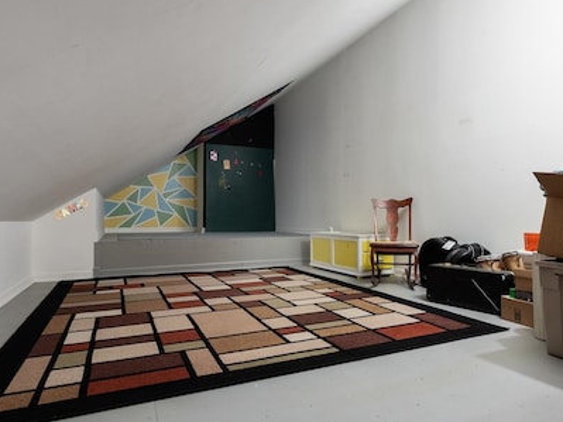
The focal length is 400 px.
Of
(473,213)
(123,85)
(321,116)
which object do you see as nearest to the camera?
(123,85)

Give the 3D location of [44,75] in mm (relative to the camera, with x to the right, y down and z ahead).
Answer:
(-607, -351, 1120)

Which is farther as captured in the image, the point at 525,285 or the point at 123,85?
the point at 525,285

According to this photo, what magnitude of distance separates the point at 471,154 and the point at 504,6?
48.7 inches

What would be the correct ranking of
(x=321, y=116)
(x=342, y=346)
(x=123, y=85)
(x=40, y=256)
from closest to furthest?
(x=123, y=85) < (x=342, y=346) < (x=40, y=256) < (x=321, y=116)

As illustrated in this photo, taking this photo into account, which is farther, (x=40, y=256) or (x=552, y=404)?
(x=40, y=256)

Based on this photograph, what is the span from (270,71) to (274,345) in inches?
90.0

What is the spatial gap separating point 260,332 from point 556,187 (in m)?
1.73

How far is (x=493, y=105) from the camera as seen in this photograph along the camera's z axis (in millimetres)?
3257

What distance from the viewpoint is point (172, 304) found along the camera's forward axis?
3.15 metres

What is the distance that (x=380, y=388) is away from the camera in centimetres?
155

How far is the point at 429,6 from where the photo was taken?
3955 mm

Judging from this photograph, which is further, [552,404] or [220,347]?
[220,347]

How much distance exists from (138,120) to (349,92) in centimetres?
366

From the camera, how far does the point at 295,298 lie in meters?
3.25

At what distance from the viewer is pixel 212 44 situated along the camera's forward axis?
1747 millimetres

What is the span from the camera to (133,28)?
45.0 inches

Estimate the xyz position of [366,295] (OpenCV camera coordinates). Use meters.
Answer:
(0.72, 0.71, 3.33)

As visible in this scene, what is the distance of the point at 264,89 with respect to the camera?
443 centimetres

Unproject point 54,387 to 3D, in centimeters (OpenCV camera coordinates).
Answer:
(-87, 69, 166)

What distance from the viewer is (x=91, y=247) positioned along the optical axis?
4645 millimetres

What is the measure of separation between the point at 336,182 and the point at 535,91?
3.05 m

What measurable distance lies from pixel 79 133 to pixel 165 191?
19.9ft
